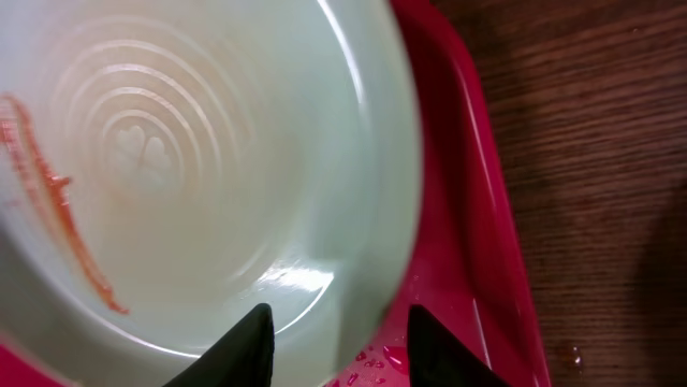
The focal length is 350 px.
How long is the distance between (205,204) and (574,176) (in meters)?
0.115

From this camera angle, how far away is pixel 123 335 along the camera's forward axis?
14.0 centimetres

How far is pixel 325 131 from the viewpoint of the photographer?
105mm

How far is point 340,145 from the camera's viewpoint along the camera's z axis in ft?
0.343

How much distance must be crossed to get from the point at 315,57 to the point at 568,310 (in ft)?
0.341

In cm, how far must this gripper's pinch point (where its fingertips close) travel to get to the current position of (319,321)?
2.4

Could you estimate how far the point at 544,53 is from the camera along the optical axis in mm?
96

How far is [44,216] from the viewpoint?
0.136 meters

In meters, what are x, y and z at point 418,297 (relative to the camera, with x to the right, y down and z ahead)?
(0.025, 0.034, 0.114)

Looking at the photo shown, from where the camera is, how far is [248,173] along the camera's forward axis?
0.374 feet

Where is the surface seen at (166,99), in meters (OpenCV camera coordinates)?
(-0.057, -0.030, 0.113)

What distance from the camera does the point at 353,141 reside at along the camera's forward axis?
10.3 centimetres

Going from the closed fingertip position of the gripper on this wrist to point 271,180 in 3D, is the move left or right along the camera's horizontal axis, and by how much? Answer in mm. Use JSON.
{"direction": "left", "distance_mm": 22}

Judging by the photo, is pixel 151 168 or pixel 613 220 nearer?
pixel 613 220

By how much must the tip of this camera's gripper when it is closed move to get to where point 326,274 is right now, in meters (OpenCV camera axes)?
(-0.004, -0.008, 0.019)

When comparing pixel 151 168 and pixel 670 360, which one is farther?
pixel 151 168

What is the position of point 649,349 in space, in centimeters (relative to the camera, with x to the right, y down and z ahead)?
(8.5, 4.3, 9.5)

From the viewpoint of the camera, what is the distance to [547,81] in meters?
0.096

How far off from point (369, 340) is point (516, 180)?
0.224 ft

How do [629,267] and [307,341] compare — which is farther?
[307,341]

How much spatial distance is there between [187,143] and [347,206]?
5.8cm

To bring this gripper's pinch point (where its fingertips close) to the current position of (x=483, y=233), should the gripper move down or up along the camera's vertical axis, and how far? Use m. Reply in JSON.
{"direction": "up", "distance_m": 0.022}

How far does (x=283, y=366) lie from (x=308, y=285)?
0.032m

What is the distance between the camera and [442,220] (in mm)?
108

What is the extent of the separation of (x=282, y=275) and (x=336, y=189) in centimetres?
3.6
